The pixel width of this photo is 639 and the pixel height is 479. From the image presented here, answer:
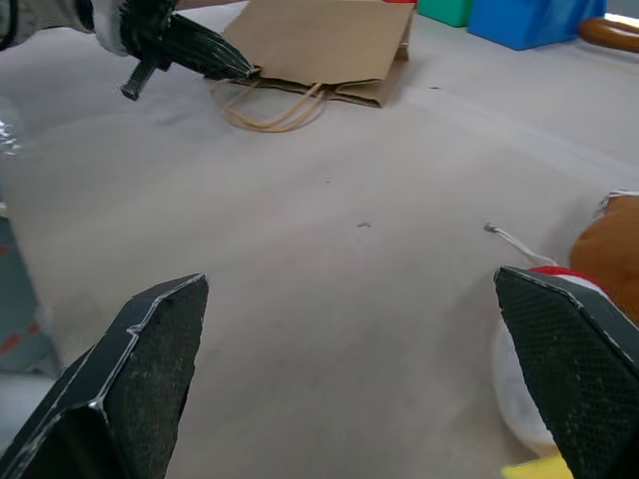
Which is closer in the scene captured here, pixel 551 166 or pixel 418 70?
pixel 551 166

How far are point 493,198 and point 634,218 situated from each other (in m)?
0.081

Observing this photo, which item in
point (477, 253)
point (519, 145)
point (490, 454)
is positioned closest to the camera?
point (490, 454)

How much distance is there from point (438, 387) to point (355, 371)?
1.38 inches

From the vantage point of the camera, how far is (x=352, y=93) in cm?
36.5

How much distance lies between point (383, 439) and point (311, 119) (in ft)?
0.860

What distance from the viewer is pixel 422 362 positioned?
17.3 cm

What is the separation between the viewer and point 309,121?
0.336 m

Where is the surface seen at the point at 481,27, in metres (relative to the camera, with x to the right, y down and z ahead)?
(0.228, -0.290, 0.531)

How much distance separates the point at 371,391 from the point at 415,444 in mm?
26

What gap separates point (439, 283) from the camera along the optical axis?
20.6cm

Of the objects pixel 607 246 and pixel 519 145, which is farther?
pixel 519 145

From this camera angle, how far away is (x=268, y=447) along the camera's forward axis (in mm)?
144

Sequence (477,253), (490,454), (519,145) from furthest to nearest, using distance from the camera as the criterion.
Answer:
(519,145) > (477,253) > (490,454)

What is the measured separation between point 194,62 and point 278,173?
0.127 meters

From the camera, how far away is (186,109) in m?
0.352

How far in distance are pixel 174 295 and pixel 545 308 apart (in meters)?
0.077

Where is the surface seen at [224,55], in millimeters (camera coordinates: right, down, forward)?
(-74, -151, 320)

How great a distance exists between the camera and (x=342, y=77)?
1.190ft

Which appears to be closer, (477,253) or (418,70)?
(477,253)

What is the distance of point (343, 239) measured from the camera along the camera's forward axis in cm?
23.1

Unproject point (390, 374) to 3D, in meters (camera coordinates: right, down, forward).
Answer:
(0.033, 0.058, 0.169)

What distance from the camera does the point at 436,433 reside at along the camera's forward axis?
0.151 meters
